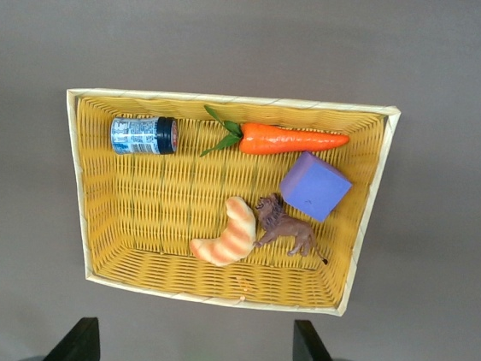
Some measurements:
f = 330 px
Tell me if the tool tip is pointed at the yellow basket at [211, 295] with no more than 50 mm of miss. no
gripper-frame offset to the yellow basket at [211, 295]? 1 mm left, then 110 mm down, then 317 mm forward
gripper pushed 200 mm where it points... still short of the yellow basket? yes
